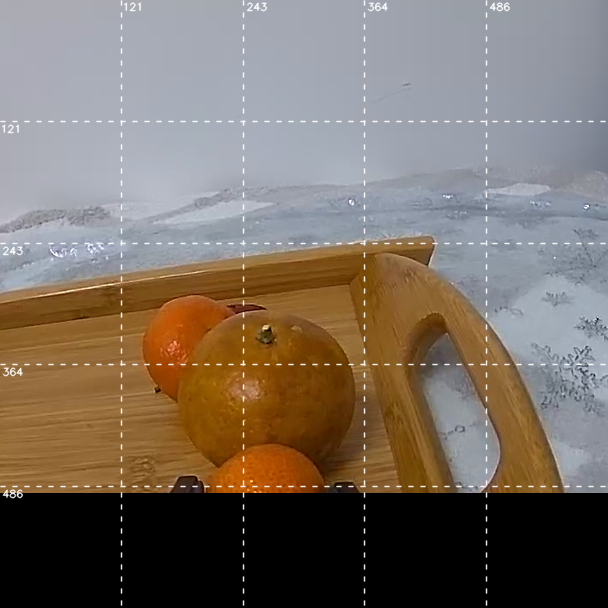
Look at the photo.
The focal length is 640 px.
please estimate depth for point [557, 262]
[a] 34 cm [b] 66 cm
[a]
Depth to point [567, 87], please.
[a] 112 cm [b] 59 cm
[b]
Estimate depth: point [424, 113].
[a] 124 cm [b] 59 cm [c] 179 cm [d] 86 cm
[b]
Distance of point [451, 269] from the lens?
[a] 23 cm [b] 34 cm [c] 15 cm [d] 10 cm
[b]
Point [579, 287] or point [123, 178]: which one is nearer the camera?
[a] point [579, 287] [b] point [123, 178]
[a]
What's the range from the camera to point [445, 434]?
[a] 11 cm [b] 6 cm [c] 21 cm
[c]
